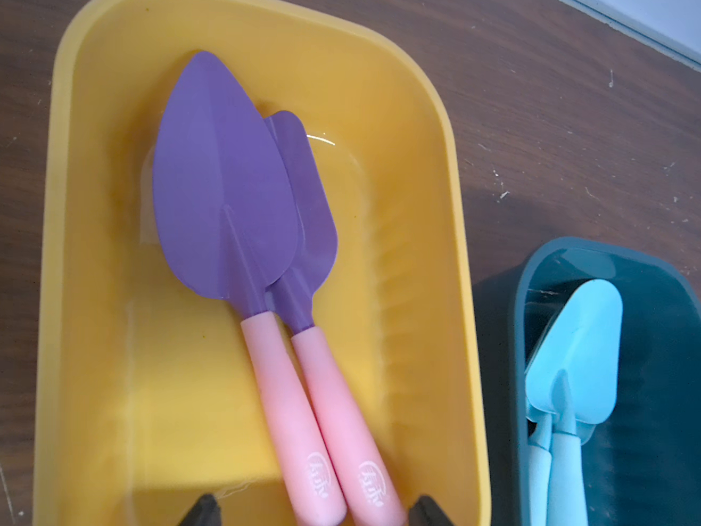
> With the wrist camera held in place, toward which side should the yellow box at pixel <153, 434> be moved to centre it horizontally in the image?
Right.
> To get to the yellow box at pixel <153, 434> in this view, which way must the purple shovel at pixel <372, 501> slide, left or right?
Left.
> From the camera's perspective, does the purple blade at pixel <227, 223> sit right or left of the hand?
Left.
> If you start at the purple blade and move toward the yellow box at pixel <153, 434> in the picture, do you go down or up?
Down.
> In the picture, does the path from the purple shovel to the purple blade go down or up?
Up.
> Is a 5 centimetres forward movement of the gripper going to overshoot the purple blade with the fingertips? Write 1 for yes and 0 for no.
0
